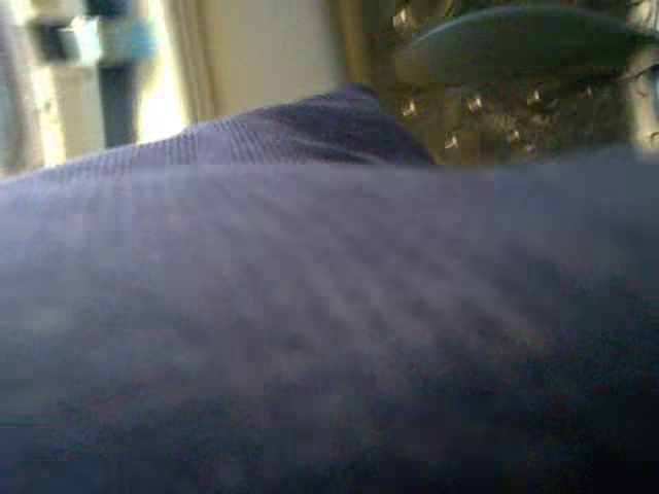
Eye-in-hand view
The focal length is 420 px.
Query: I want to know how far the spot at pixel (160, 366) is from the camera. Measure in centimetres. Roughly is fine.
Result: 8 cm
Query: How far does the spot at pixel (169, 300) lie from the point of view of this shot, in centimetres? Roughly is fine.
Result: 10 cm
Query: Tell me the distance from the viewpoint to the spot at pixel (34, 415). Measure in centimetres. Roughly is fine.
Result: 6 cm
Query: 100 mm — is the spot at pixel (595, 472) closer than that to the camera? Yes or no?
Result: yes
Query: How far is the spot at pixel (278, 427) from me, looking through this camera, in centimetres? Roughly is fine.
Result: 8 cm
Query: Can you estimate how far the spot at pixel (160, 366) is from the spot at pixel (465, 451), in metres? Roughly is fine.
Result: 0.06 m
